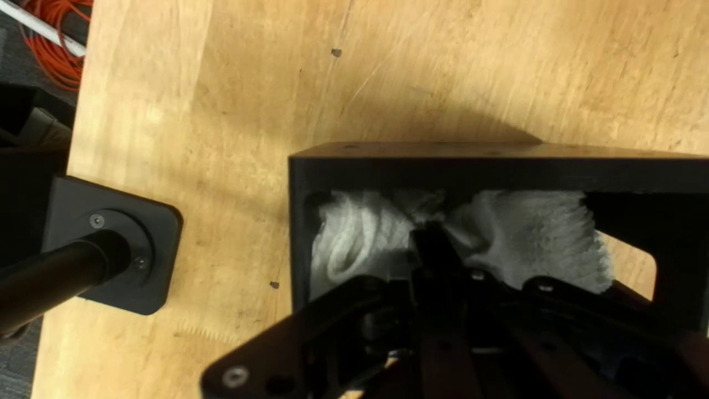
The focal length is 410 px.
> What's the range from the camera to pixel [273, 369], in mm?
Pixel [273, 369] sits about 87 mm away.
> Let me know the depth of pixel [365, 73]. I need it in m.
Pixel [365, 73] sits about 0.247 m away.
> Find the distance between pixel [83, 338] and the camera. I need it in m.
The depth is 0.284 m.
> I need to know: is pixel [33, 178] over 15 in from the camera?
yes
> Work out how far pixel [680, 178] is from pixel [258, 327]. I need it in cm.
Around 24.6 cm, point to point.
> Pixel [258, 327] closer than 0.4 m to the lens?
yes
